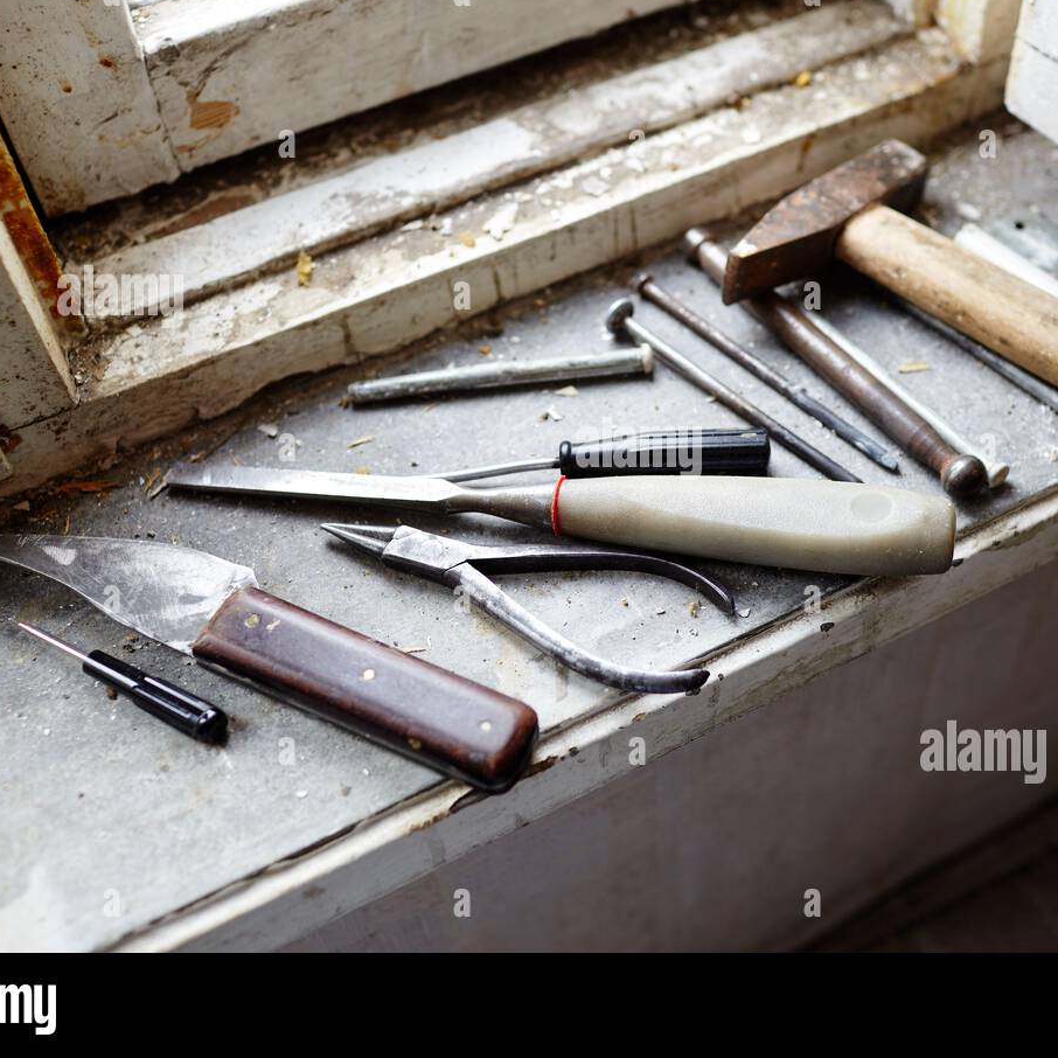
Question: how far away is the wooden knife handle at (370, 688) from the camera in this shot
Answer: 53.4 cm

Question: how far away is the chisel blade at (318, 484) from the camera in this shot
Answer: 58.8 cm

Question: how far away is the metal rod at (503, 374) from the camera in this shot
Answer: 62.8 cm

Question: Can I get the width of the wooden knife handle at (370, 688)?
Answer: 2.8 cm

Question: The wooden knife handle at (370, 688) — how long is it?
Answer: 11.0 cm

Question: What would you say the width of the metal rod at (503, 374) is?
Answer: 0.9 cm

Question: how long is the thing, the metal rod at (503, 374)
Answer: 11.4 cm

